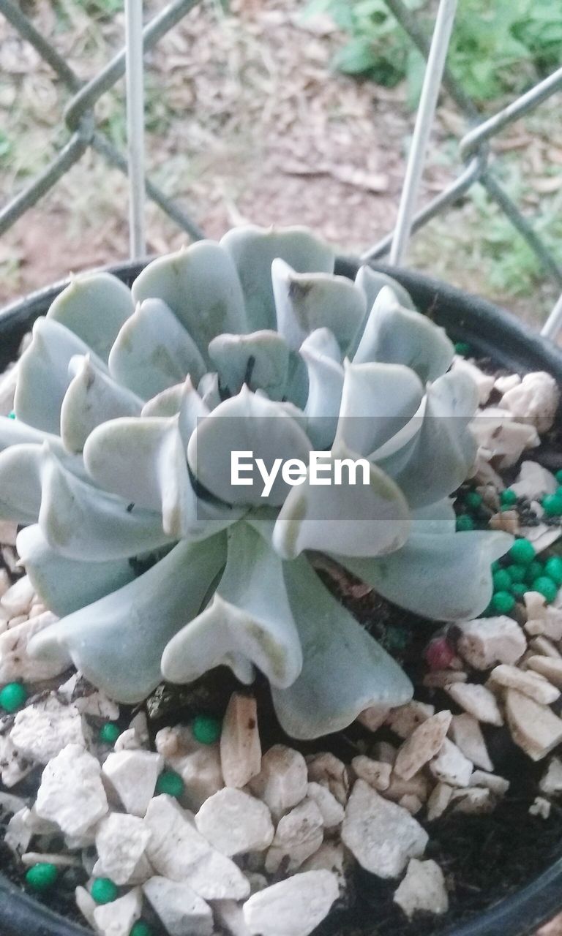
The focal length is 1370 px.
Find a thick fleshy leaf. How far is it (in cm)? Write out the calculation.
Position in the image: (134, 622)
Edges: (77, 667), (224, 550)
Apparent size = sqrt((224 - 77)**2 + (667 - 550)**2) = 188 px
Real size ~ 3.3 cm
Depth = focal length * real size / apparent size = 1370 * 3.3 / 188 = 24.0 cm
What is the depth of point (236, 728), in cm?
24.8
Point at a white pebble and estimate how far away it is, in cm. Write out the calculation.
Position in the image: (189, 854)
Edges: (146, 812), (237, 899)
Apparent size = sqrt((237 - 146)**2 + (899 - 812)**2) = 126 px
Real size ~ 2.2 cm
Depth = focal length * real size / apparent size = 1370 * 2.2 / 126 = 23.9 cm
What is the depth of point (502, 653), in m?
0.262
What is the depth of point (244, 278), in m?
0.264
